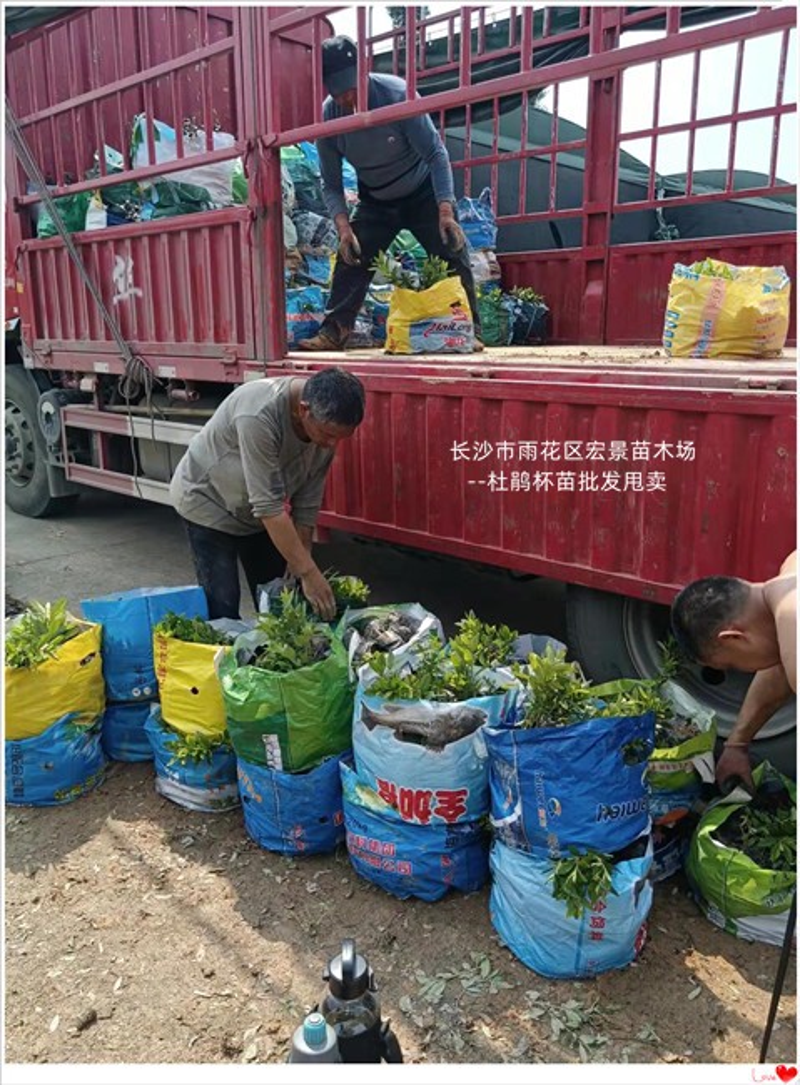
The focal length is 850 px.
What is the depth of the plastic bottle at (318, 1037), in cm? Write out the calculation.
Edge pixels: (287, 1061), (343, 1061)
Real size: about 9.7 cm
Apparent size = 343 - 287 = 56 px
Distance = focal length * real size / apparent size = 850 * 9.7 / 56 = 147.2 cm
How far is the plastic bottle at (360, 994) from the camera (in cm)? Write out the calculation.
Edge pixels: (345, 941), (389, 1063)
Real size: about 25.2 cm
Apparent size = sqrt((389 - 345)^2 + (1063 - 941)^2) = 130 px
Distance = focal length * real size / apparent size = 850 * 25.2 / 130 = 164.8 cm
